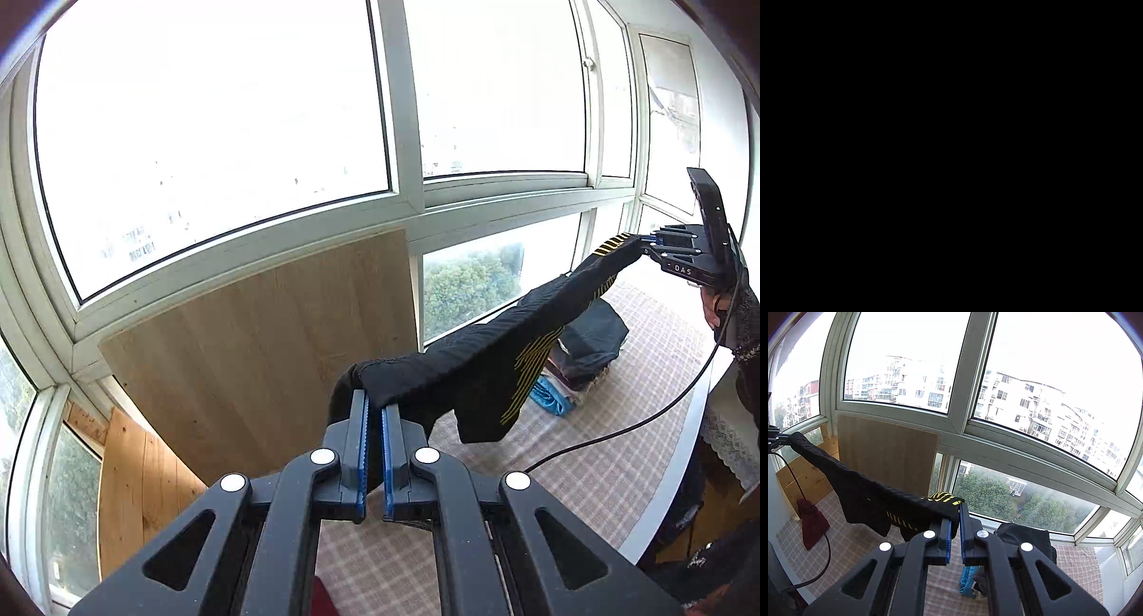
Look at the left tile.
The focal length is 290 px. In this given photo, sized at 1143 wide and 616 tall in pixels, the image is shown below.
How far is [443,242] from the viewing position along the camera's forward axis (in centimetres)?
54.2

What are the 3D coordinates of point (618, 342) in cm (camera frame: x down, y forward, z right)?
(5.0, 50.2, 56.4)

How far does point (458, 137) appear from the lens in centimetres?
50.1

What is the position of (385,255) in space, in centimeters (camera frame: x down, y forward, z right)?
(-10.6, 46.5, 1.6)

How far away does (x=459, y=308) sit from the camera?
0.795 m

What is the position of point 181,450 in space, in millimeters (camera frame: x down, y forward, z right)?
(244, 422, -366)

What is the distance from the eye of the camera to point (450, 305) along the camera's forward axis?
77.2 cm

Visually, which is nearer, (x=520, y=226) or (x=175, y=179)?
(x=175, y=179)

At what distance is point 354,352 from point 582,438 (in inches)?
22.17

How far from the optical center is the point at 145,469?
1.270 ft

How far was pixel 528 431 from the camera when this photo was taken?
22.22 inches

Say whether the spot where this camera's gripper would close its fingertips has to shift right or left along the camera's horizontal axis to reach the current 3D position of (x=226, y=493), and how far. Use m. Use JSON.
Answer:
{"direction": "left", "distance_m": 0.037}

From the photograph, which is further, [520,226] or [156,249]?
[520,226]

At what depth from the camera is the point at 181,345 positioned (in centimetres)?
36.1

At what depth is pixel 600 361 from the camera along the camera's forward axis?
1.553 ft

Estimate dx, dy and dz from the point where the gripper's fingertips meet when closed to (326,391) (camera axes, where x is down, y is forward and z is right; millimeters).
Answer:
(97, 396, -90)

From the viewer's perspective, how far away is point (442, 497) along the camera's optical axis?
0.061m

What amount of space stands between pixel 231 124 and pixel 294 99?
0.321ft

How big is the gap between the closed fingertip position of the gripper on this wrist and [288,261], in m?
0.321

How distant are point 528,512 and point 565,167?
106.1 centimetres

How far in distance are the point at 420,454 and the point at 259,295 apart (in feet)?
1.211

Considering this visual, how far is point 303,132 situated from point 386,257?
0.243 metres

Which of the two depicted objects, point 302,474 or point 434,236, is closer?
point 302,474

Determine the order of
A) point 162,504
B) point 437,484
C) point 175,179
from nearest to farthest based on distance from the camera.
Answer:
point 437,484 → point 175,179 → point 162,504

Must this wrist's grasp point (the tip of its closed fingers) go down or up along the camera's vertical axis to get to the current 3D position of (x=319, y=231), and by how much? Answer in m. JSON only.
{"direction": "up", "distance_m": 0.169}

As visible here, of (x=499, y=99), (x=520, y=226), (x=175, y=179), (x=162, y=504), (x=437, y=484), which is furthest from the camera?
(x=520, y=226)

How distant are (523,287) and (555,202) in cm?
34.4
